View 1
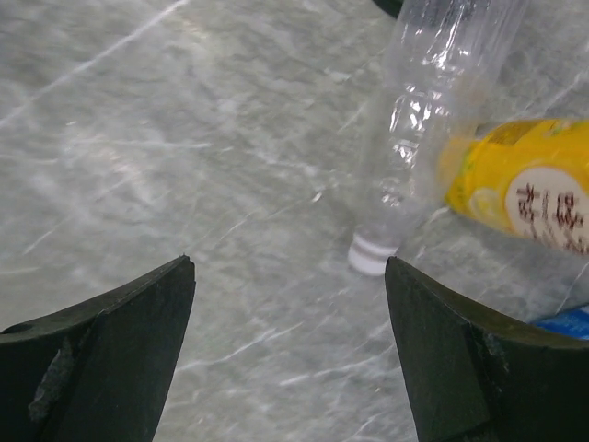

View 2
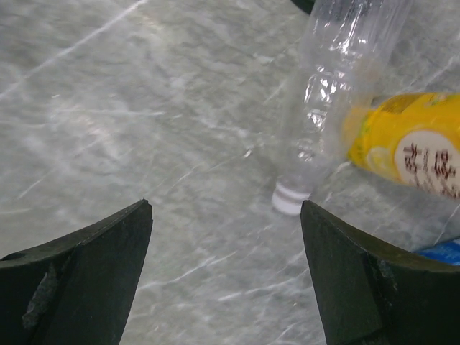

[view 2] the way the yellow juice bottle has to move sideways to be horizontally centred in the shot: left.
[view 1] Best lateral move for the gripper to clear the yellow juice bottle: left.
